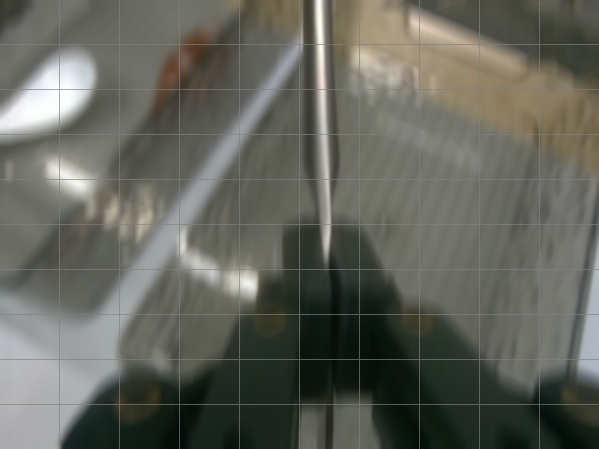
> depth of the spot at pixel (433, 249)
251 millimeters.
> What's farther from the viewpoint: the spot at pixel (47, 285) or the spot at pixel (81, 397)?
The spot at pixel (81, 397).
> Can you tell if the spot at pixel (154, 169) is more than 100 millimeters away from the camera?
Yep.
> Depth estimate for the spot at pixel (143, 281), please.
227 millimeters.
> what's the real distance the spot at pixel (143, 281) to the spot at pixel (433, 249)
172 millimeters.
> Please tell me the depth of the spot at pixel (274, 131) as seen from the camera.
210 millimeters.
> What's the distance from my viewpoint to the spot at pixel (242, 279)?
230 millimeters.
